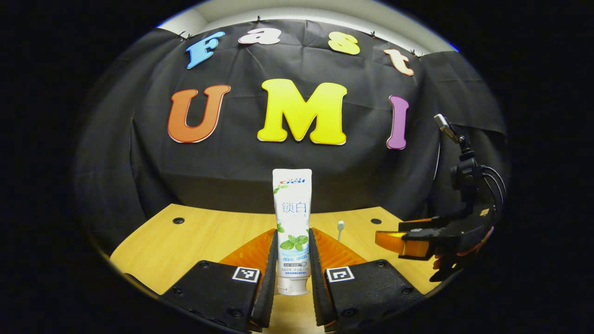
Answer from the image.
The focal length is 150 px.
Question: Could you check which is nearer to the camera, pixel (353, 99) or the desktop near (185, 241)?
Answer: The desktop near (185, 241), it seems.

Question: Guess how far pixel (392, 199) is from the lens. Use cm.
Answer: Around 67.8cm.

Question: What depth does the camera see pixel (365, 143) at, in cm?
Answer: The camera is 57.6cm from pixel (365, 143).

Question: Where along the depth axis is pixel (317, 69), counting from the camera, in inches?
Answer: I'd say 19.1in.

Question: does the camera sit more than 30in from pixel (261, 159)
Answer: no

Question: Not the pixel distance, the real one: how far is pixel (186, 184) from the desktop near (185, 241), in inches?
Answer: 11.4in or so.

